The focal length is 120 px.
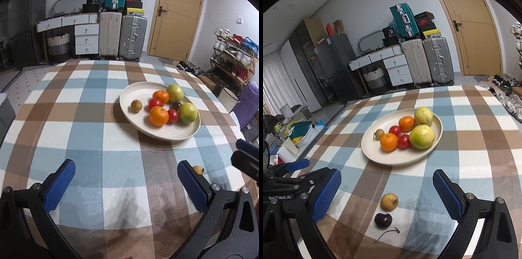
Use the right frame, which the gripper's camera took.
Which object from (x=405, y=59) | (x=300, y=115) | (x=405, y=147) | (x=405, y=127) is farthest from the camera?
(x=405, y=59)

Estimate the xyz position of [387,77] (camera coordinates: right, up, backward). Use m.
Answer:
(-0.084, 0.911, -1.991)

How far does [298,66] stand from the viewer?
2.043 metres

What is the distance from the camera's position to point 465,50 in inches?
59.24

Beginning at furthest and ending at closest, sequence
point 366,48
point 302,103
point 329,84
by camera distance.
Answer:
point 302,103, point 329,84, point 366,48

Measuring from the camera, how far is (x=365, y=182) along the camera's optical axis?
23.0 cm

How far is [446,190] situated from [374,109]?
1.514 feet

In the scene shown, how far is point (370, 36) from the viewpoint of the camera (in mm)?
1734

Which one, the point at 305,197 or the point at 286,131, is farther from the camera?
the point at 286,131

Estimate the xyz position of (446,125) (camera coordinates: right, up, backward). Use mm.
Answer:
(138, 10, -292)

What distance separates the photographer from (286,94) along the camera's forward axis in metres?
2.297

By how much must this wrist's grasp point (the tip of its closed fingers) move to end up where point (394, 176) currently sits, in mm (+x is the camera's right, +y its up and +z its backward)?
(8, -44, -97)

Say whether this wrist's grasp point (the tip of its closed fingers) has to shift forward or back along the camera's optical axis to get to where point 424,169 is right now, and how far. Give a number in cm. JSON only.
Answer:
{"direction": "forward", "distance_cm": 8.8}

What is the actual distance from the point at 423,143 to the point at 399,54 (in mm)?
1765

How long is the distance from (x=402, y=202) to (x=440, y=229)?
80 mm

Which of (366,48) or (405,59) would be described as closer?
(405,59)

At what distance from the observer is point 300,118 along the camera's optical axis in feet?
3.683

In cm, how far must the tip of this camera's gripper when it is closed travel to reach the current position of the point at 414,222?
10.1

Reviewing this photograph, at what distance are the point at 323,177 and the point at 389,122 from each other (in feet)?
0.826

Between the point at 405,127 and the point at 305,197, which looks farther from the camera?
the point at 405,127

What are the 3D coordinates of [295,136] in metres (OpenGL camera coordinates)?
(-0.702, -0.036, -0.683)

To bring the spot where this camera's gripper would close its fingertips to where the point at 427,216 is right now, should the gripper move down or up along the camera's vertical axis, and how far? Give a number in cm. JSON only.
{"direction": "down", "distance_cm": 8.3}

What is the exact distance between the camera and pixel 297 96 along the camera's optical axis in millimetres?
2604

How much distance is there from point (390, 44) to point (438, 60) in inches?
29.33

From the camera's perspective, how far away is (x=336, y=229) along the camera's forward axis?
0.149 metres

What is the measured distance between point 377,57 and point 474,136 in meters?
1.861

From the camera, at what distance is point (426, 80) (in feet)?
5.570
